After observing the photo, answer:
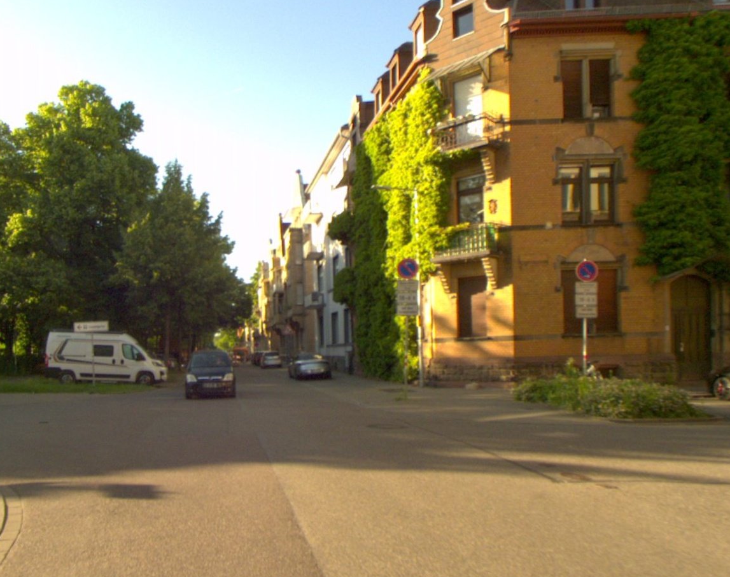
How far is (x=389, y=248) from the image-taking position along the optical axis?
26.4 metres

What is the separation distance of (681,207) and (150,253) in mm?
20124

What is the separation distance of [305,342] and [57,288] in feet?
97.0

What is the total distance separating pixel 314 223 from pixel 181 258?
18204 millimetres

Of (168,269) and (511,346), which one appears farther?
(168,269)

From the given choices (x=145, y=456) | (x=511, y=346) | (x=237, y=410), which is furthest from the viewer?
(x=511, y=346)

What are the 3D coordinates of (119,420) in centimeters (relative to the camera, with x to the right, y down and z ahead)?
(-581, 309, 1260)

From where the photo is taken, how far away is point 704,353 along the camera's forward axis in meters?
21.7

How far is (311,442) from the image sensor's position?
1009 cm

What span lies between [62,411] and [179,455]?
8.57m

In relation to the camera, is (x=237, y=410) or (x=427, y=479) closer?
(x=427, y=479)

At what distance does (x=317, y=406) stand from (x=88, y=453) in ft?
29.0

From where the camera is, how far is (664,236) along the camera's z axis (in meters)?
20.7

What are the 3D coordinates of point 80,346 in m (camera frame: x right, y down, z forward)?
(-12.52, 2.40, 23.29)

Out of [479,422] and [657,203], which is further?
[657,203]

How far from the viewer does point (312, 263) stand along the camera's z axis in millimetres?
50814

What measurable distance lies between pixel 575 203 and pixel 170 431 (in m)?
19.3

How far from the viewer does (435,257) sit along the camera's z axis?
2087 centimetres

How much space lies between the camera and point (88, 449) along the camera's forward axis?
8.94 metres

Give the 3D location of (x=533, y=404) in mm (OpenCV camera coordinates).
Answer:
(4164, 3104, 16528)

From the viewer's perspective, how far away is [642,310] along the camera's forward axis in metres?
20.9

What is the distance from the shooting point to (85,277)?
101 ft

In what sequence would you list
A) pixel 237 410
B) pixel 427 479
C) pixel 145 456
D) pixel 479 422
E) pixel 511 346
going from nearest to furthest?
pixel 427 479
pixel 145 456
pixel 479 422
pixel 237 410
pixel 511 346
